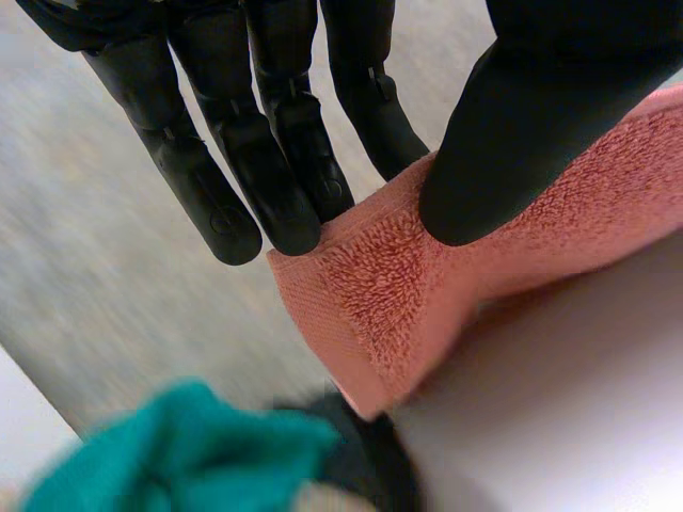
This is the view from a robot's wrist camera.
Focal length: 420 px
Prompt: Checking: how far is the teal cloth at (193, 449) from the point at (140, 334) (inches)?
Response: 10.9 in

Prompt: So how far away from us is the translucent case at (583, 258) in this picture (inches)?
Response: not in this picture

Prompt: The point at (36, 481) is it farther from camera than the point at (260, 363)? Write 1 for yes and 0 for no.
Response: 0

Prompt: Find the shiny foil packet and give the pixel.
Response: not in the image

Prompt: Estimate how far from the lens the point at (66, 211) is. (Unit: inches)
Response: 18.8 in

